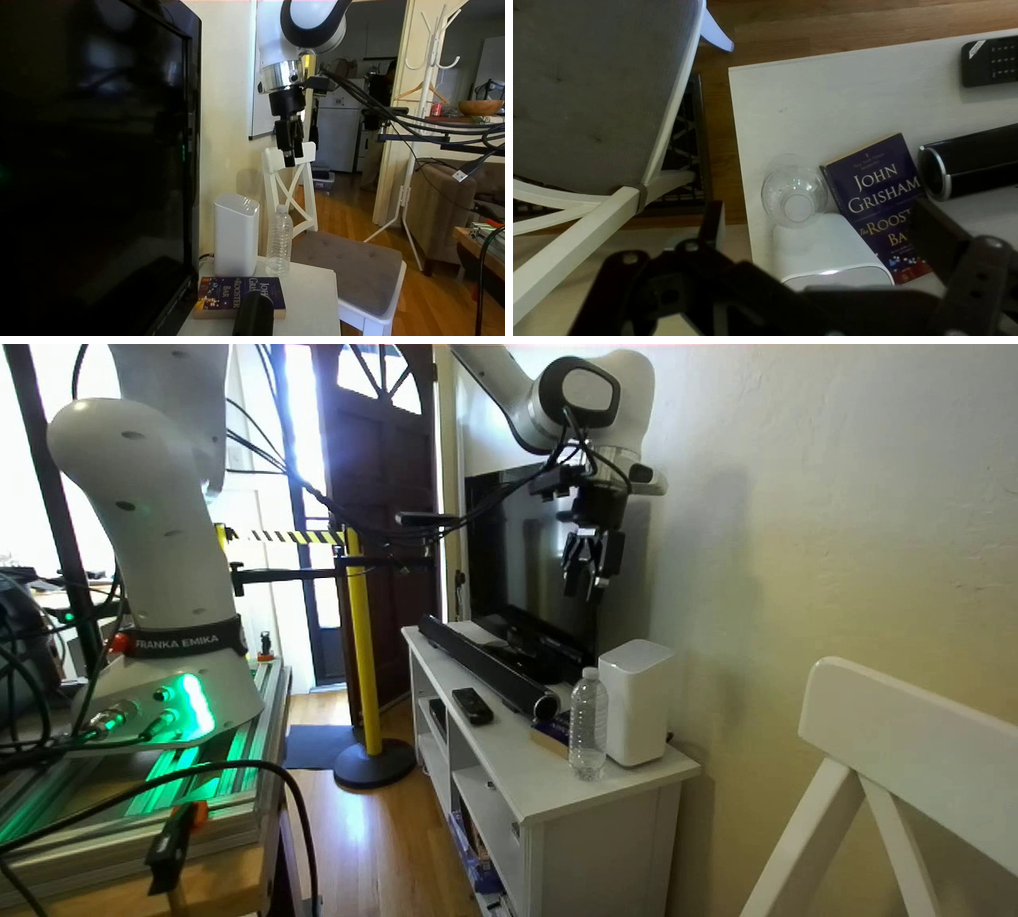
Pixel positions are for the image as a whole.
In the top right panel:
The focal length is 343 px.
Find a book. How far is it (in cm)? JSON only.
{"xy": [875, 200], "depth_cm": 44.3}
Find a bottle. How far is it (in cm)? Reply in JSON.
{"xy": [796, 198], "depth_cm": 28.4}
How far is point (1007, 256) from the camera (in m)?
0.109
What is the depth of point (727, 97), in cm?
111.3
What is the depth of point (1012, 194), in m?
0.458
